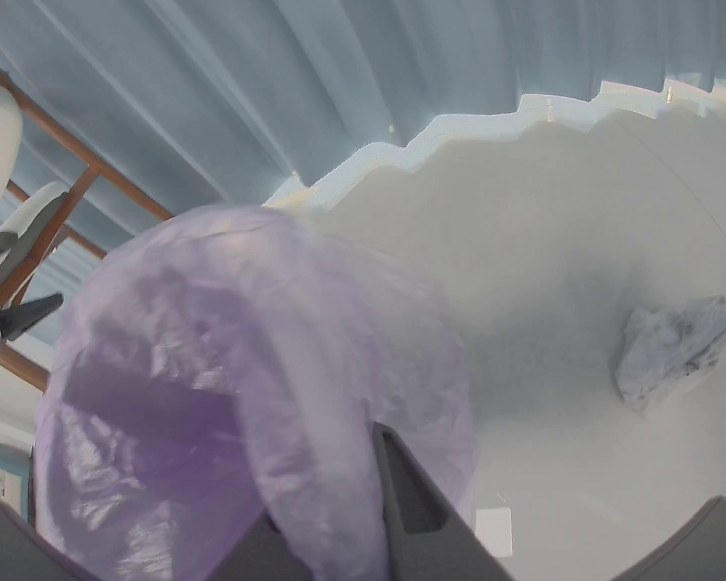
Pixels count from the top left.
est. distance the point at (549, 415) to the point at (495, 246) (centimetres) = 21.7
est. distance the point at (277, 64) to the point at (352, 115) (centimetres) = 18.5
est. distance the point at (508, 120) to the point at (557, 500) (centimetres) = 61.1
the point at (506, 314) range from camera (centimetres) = 27.3
